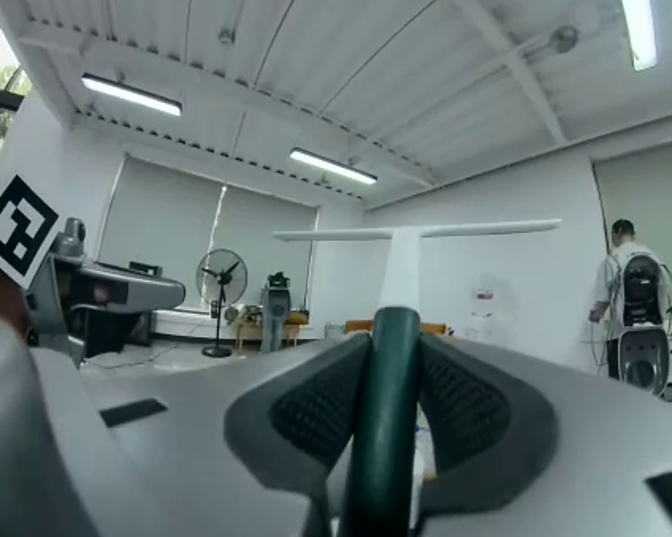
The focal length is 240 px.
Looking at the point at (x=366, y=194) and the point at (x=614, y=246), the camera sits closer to the point at (x=614, y=246).
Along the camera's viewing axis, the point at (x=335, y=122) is 230 centimetres out.
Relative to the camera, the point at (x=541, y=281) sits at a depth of 189 centimetres.
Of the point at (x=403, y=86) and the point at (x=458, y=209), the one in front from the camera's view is the point at (x=403, y=86).
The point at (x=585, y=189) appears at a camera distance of 142 centimetres.
